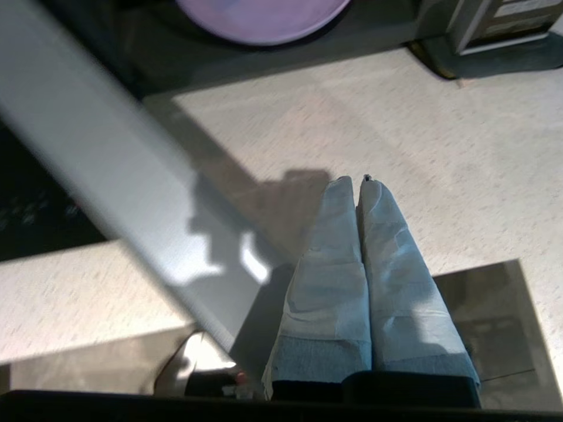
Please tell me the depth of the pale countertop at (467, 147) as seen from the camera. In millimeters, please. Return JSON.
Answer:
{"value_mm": 393}
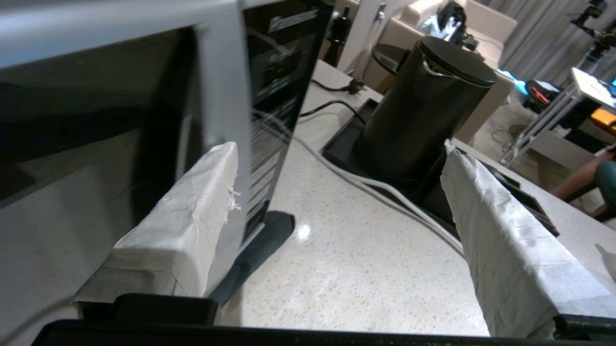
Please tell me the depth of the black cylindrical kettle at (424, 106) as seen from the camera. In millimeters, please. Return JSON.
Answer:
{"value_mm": 424}
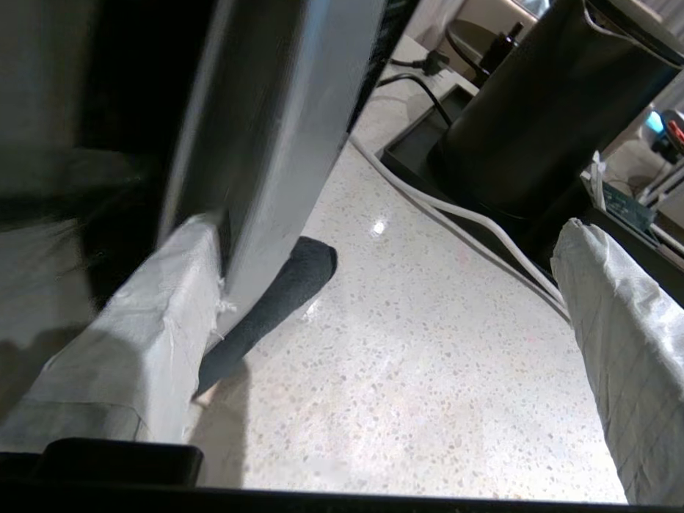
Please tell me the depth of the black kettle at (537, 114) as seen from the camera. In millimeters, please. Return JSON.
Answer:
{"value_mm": 389}
